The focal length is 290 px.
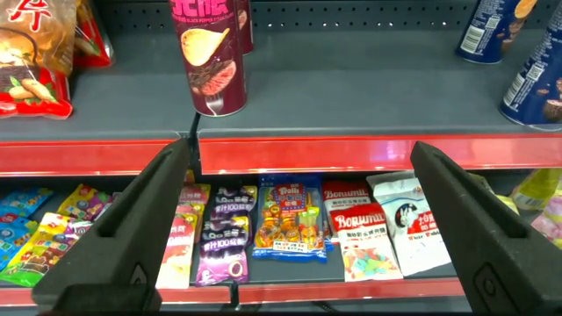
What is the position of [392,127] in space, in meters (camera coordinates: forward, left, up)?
(0.314, -0.119, 0.039)

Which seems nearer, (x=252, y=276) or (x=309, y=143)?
(x=309, y=143)

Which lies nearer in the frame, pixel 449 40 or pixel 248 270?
pixel 449 40

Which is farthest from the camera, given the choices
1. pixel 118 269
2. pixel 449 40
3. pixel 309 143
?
pixel 449 40

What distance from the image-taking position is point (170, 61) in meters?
0.440

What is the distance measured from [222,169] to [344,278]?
17.44 inches

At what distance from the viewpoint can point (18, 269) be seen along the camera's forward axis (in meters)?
0.699

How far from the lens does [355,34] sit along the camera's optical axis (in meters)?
0.522

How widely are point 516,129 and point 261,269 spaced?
514 mm

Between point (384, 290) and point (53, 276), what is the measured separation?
2.237ft

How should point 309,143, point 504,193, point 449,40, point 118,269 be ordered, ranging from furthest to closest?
point 504,193
point 449,40
point 309,143
point 118,269

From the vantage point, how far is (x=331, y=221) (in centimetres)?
68.5

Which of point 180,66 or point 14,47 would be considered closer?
point 14,47

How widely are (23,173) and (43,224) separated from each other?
54.3 centimetres

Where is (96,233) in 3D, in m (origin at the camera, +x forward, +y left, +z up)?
(0.076, 0.050, -0.019)

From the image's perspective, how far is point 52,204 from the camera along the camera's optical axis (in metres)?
0.787

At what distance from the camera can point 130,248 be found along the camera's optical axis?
7.4cm

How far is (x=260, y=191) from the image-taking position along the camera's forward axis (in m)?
0.738

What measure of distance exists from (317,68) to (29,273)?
32.50 inches

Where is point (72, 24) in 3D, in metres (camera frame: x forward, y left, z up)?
(0.374, 0.281, 0.185)

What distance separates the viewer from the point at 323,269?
2.069 ft

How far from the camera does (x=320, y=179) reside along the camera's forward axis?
0.765 metres

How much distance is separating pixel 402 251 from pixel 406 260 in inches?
0.77
